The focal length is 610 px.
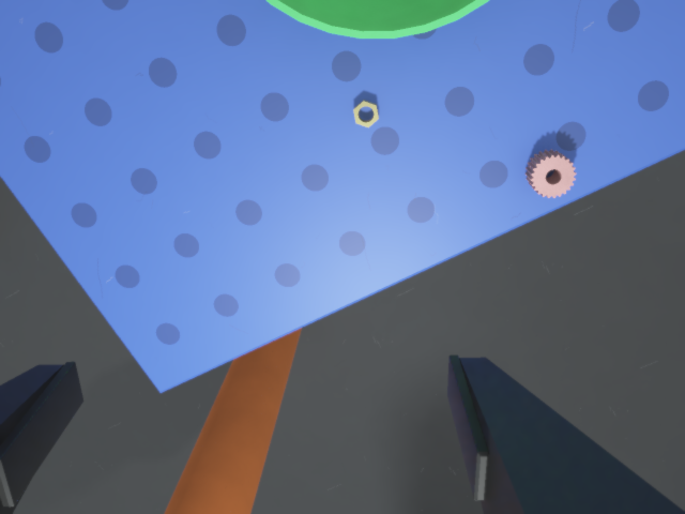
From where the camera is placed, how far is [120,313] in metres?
0.40

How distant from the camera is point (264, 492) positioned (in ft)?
4.20

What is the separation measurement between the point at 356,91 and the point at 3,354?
112.7 centimetres

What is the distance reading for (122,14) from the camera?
333 mm

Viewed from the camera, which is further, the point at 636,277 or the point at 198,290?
the point at 636,277

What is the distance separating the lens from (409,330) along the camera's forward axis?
1119 millimetres

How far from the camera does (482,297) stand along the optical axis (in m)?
1.08

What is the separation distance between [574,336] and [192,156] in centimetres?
92.0

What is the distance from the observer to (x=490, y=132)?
1.122 ft

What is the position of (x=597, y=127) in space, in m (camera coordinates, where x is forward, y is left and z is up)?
(0.337, -0.141, 0.071)

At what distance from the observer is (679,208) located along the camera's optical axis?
1.00 metres

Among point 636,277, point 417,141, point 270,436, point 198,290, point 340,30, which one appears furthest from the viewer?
point 636,277

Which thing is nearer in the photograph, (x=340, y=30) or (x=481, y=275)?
(x=340, y=30)

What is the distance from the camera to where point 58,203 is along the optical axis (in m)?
0.38

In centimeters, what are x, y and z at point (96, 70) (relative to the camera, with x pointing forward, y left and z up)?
(34.4, 13.8, 10.5)

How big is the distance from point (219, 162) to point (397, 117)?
10.6cm

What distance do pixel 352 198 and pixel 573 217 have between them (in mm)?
762
